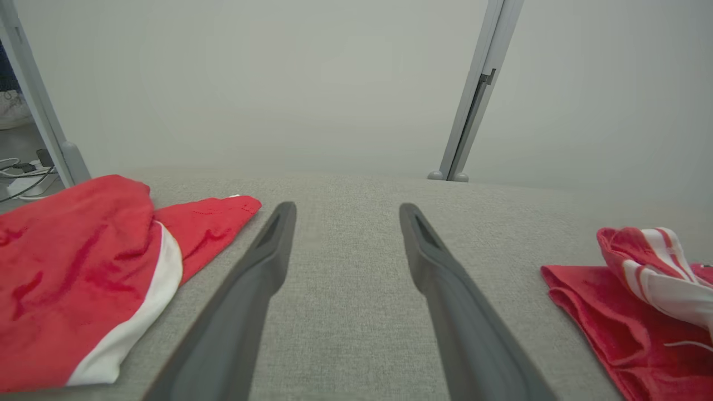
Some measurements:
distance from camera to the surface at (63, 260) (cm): 17.5
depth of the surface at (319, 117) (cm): 65.0
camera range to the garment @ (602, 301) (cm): 20.5
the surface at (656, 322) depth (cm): 18.1
